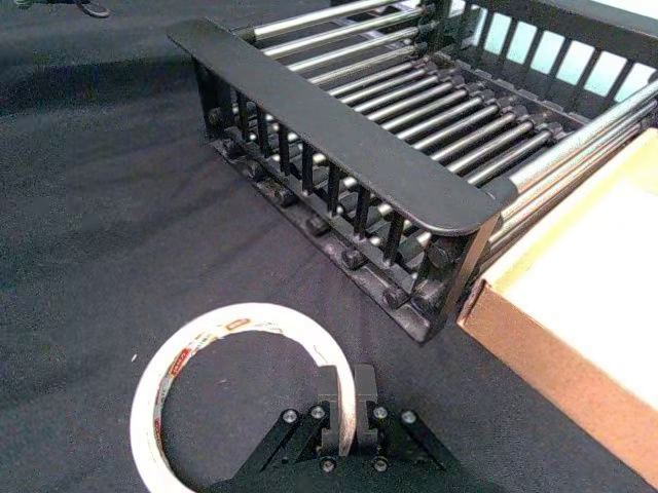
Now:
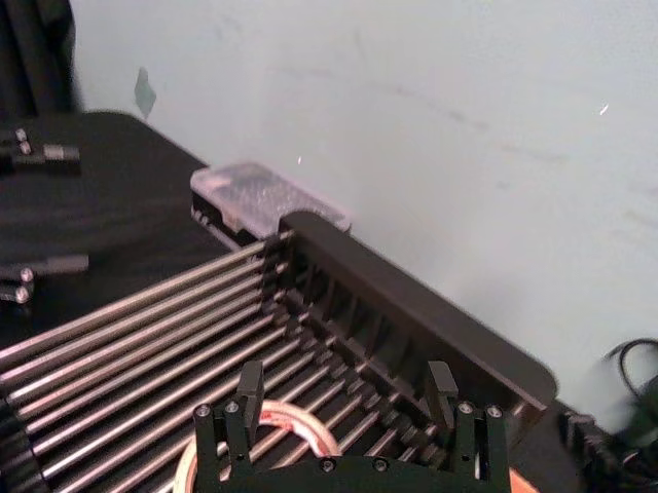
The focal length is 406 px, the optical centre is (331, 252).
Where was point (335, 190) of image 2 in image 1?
out of view
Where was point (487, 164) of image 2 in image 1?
out of view
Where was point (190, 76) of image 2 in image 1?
out of view
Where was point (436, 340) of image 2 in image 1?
[601, 30]
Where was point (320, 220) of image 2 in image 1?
out of view
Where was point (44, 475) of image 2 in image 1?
hidden
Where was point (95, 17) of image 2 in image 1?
out of view
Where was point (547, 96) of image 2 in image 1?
out of view
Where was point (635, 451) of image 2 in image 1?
out of view
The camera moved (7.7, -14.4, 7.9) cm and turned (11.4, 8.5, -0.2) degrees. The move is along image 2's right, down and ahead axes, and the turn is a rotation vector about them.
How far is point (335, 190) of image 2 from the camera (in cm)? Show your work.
Same point in image 1: out of view, so can't triangulate
Estimated depth: about 41.4 cm
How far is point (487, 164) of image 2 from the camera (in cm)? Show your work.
Same point in image 1: out of view, so can't triangulate
Estimated depth: about 29.5 cm
